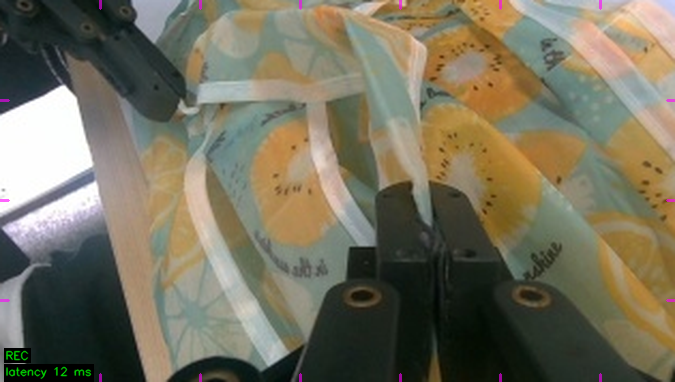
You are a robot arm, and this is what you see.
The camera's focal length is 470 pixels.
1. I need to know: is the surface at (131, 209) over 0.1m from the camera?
yep
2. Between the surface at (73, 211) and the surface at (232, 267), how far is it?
Looks like 1.131m.
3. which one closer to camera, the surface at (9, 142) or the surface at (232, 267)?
The surface at (232, 267), it seems.
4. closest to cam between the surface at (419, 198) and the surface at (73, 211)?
That's the surface at (419, 198).
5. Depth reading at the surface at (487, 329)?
Looks like 0.073m.
